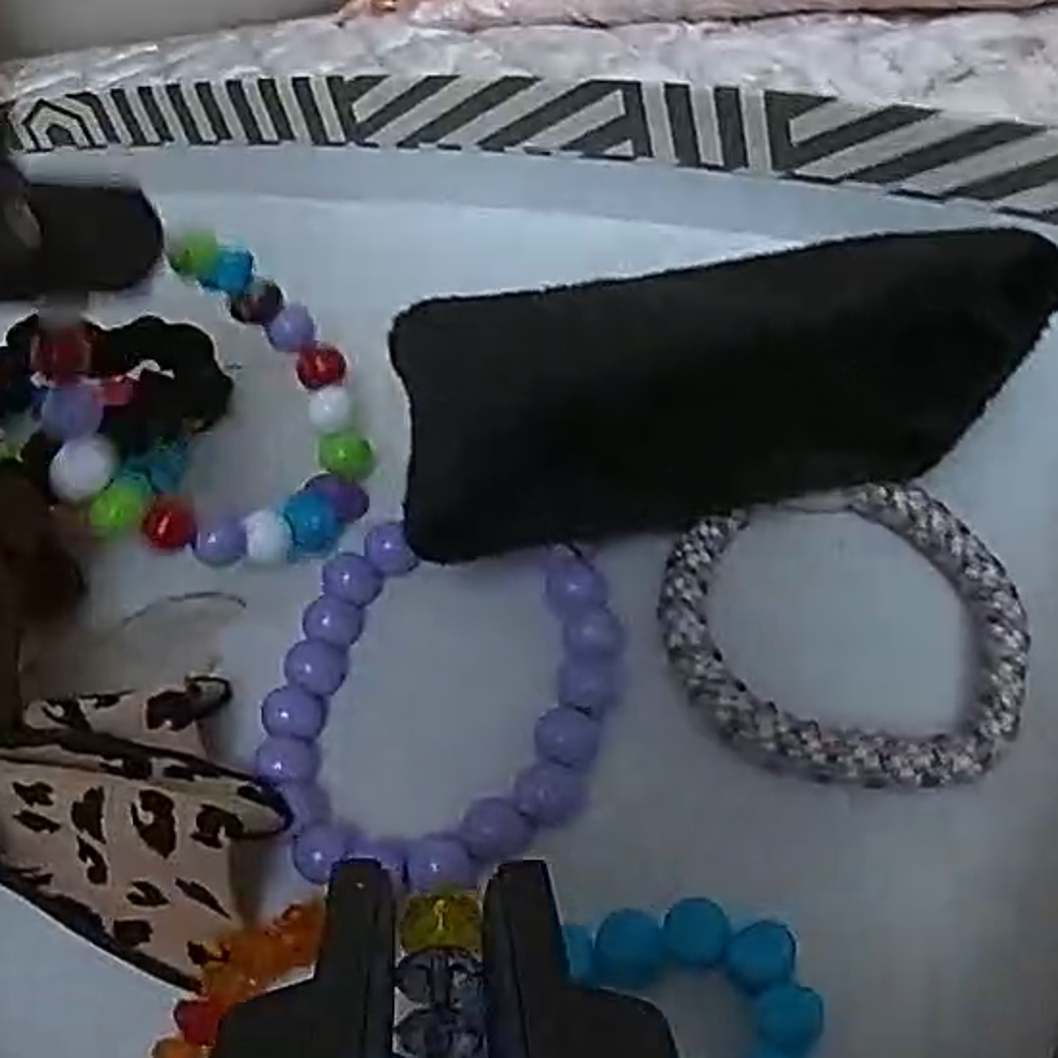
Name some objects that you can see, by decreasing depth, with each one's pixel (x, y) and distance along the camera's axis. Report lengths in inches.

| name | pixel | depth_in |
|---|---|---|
| multicolored beaded bracelet | [312, 520] | 8.4 |
| purple beaded bracelet | [549, 791] | 6.8 |
| gray braided bracelet | [745, 720] | 6.6 |

